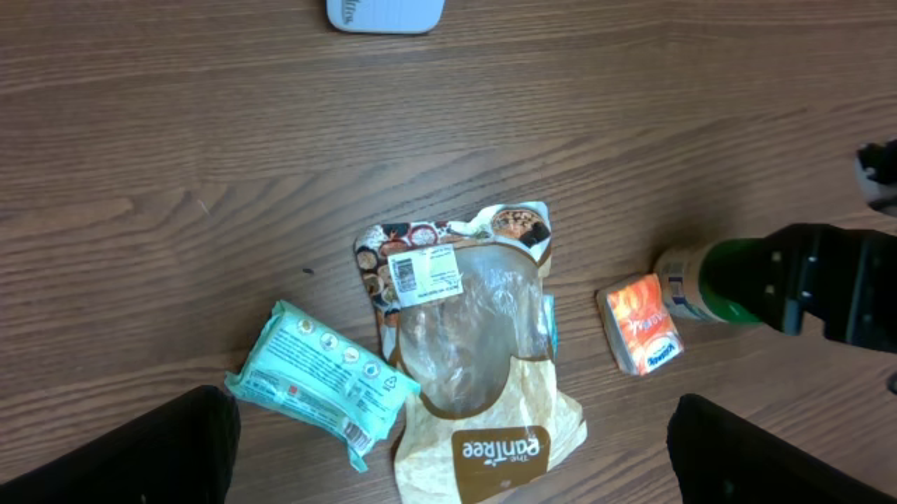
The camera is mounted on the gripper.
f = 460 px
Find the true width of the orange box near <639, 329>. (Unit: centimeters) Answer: 5.7 cm
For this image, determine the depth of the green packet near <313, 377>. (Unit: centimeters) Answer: 32.1 cm
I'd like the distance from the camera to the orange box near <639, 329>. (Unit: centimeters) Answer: 38.0 cm
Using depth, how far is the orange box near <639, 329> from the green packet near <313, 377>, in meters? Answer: 0.263 m
